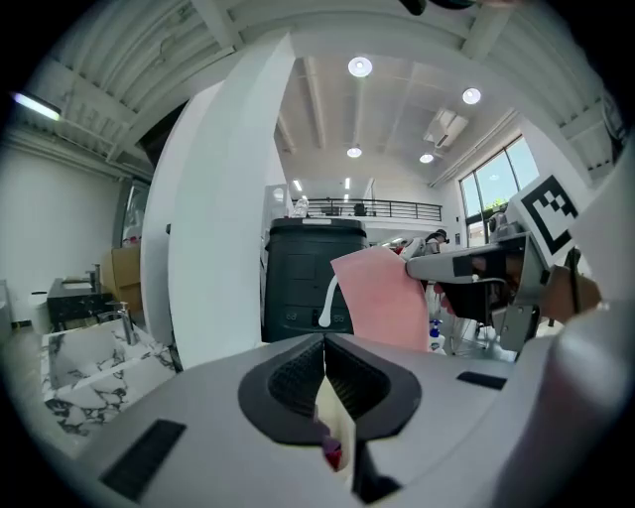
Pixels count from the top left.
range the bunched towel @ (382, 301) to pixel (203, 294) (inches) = 17.4
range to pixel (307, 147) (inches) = 202.3
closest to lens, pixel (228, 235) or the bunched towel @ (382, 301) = bunched towel @ (382, 301)
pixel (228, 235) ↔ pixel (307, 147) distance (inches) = 251.7
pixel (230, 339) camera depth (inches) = 16.0
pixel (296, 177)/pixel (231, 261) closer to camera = pixel (231, 261)
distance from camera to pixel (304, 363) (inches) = 3.0
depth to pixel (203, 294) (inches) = 13.9
